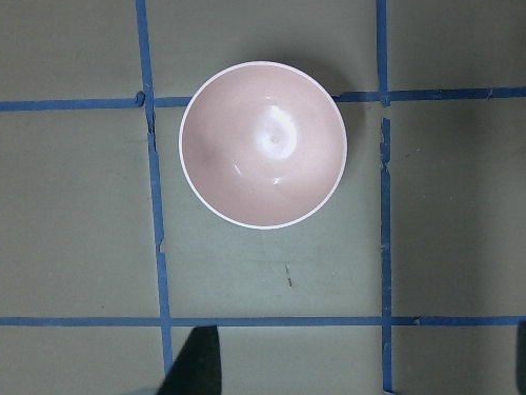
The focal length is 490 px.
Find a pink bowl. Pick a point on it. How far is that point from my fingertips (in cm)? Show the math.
Where the fingertips would meet: at (364, 336), depth ~ 16.0 cm
Pink bowl: at (264, 139), depth ~ 48.7 cm
Forward = object depth - fingertip depth = 48.7 - 16.0 = 32.7 cm
Right of the fingertips ~ -7.6 cm
Down from the fingertips ~ -7.8 cm
Distance = sqrt(forward**2 + right**2 + down**2) = sqrt(32.7**2 + (-7.6)**2 + (-7.8)**2) = 34.5 cm
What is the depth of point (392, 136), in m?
0.491
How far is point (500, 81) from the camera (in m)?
0.478
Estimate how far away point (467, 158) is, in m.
0.491
